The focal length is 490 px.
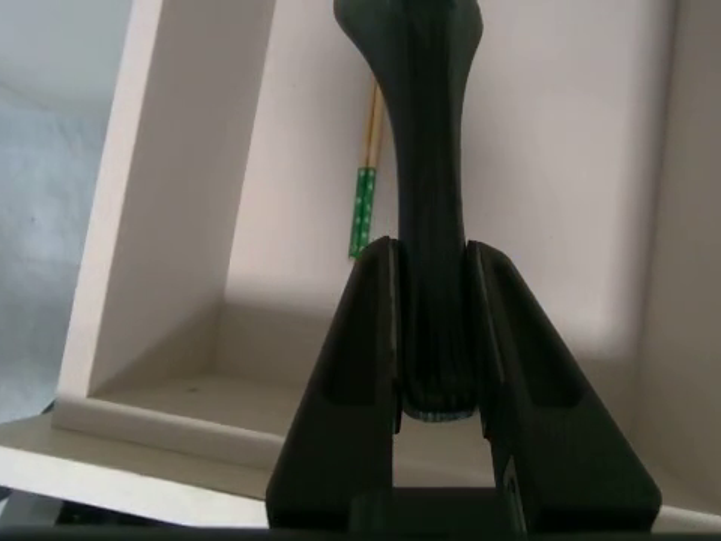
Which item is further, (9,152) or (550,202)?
(9,152)

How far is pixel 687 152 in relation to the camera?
322 millimetres

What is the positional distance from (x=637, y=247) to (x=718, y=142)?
11.5cm

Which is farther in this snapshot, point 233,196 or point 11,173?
point 11,173

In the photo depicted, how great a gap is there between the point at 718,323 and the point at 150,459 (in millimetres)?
302

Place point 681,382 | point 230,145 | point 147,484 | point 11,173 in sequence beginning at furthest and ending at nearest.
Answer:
point 11,173 > point 230,145 > point 681,382 > point 147,484

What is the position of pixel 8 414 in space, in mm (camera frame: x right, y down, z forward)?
(-640, 262, 939)

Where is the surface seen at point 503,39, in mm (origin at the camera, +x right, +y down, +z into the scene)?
(118, -189, 395)

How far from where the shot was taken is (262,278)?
41.2 centimetres

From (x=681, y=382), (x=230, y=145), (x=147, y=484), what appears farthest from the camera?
(x=230, y=145)

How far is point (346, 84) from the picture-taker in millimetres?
411

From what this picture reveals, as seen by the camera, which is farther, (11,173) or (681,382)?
(11,173)

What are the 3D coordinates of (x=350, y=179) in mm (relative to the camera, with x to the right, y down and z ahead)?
(-8, -74, 405)

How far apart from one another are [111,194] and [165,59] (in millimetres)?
86

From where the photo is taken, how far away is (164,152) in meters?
0.305

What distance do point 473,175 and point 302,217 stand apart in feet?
0.478

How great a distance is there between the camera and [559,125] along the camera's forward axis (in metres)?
0.395

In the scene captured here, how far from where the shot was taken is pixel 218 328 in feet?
1.351

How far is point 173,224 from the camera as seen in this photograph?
12.80 inches

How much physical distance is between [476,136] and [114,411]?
323mm

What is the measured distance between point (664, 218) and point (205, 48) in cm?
34.4

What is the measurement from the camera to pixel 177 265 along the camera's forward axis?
1.112 feet

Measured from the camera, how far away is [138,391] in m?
0.304
